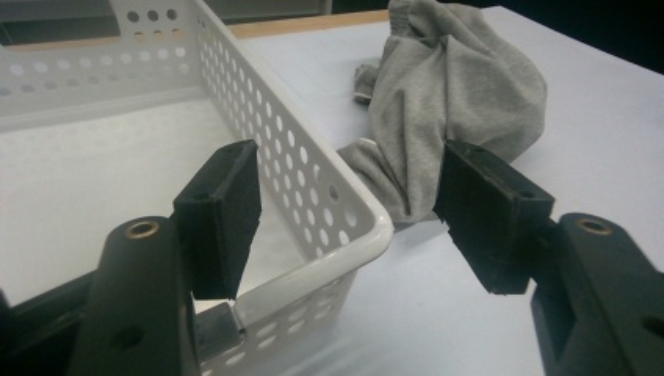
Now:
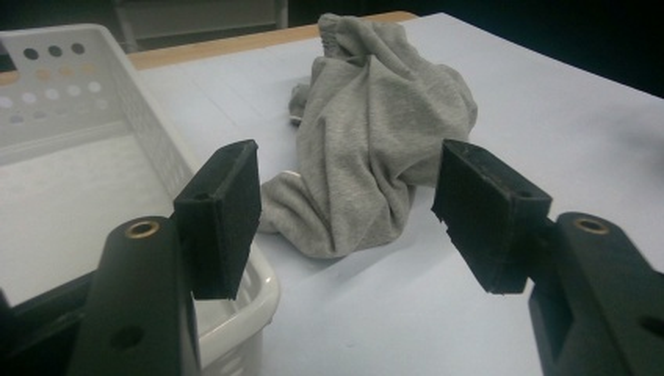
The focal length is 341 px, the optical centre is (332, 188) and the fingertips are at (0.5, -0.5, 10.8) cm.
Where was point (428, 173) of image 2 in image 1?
[500, 151]
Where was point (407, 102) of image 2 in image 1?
[489, 79]
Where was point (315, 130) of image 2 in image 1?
[391, 103]
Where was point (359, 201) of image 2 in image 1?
[434, 171]
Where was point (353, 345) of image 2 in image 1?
[422, 304]
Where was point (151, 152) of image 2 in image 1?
[231, 115]
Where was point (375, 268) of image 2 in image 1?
[441, 238]
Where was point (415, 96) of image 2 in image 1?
[498, 73]
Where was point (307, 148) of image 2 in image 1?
[382, 119]
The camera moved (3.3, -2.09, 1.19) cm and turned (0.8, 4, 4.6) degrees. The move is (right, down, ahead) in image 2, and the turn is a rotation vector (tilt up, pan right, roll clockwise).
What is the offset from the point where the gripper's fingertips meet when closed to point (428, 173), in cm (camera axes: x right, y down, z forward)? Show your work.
Same point in image 1: (500, 151)
Lens distortion: small
With the camera's turn undone = (500, 151) rotated by (-0.8, -4, -4.6) degrees = (468, 145)
Disparity in x = 468 − 428 = 40 px
Pixels from centre = 468 − 332 = 136 px
Depth = (focal length × move right − pixels from centre × move ahead) / disparity = (341 × 3.3 − 136 × 1.19) / 40 = (1125.3 − 161.84) / 40 = 963.46 / 40 = 24.1 cm
Right of the camera = (x − centre x) × depth / focal length = (428 − 332) × 24.1 / 341 = 6.8 cm
Down from the camera = (y − centre y) × depth / focal length = (173 − 188) × 24.1 / 341 = -1.1 cm
From the fingertips = (right, down, depth) − fingertips = (6.8, -1.1, 24.1) − (0.5, -0.5, 10.8) = (6.3, -0.6, 13.3) cm
Between the fingers? no
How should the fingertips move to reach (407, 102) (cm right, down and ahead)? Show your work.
Same point in image 1: (489, 79)
Lens distortion: small
With the camera's turn undone = (489, 79) rotated by (-0.8, -4, -4.6) degrees = (452, 76)
Disparity in x = 452 − 407 = 45 px
Pixels from centre = 452 − 332 = 120 px
Depth = (focal length × move right − pixels from centre × move ahead) / disparity = (341 × 3.3 − 120 × 1.19) / 45 = (1125.3 − 142.8) / 45 = 982.5 / 45 = 21.8 cm
Right of the camera = (x − centre x) × depth / focal length = (407 − 332) × 21.8 / 341 = 4.8 cm
Down from the camera = (y − centre y) × depth / focal length = (102 − 188) × 21.8 / 341 = -5.5 cm
From the fingertips = (right, down, depth) − fingertips = (4.8, -5.5, 21.8) − (0.5, -0.5, 10.8) = (4.3, -5.0, 11.0) cm
Between the fingers? no
